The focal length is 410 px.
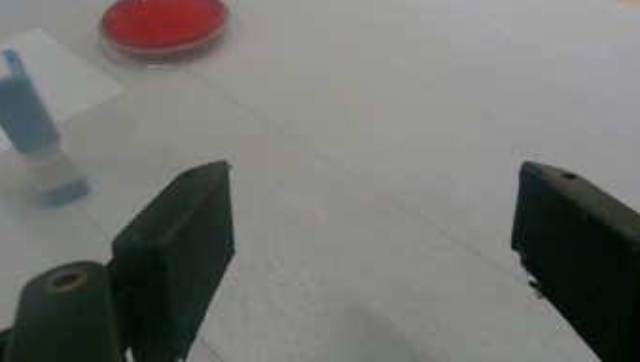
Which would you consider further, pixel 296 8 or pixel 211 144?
pixel 296 8

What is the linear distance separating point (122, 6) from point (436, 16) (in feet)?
0.71

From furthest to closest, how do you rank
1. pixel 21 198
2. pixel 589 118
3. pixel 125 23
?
pixel 125 23, pixel 589 118, pixel 21 198

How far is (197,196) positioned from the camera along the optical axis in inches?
3.14

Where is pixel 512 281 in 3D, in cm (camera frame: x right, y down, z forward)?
(7.3, 3.8, 15.5)

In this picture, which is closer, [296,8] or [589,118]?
[589,118]

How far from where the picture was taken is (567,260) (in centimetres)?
7.9

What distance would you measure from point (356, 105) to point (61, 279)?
0.593ft

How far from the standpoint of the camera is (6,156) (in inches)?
7.81

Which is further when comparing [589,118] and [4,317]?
[589,118]

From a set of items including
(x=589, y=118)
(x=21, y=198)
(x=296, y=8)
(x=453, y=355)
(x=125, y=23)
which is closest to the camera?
(x=453, y=355)

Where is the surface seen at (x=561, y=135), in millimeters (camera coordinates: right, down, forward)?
(127, -24, 210)

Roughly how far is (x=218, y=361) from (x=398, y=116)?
145mm

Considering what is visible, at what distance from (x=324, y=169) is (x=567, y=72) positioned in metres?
0.17

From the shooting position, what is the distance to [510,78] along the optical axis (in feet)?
0.80

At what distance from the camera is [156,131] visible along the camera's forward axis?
210mm

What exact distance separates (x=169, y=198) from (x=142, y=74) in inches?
7.58

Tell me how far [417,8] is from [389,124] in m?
0.14

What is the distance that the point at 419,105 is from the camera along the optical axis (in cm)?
22.5

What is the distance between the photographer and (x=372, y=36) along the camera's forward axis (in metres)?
0.27

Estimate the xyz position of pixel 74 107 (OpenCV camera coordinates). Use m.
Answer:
(-0.131, -0.040, 0.222)

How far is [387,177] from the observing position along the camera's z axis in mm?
190

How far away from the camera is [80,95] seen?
0.751 feet
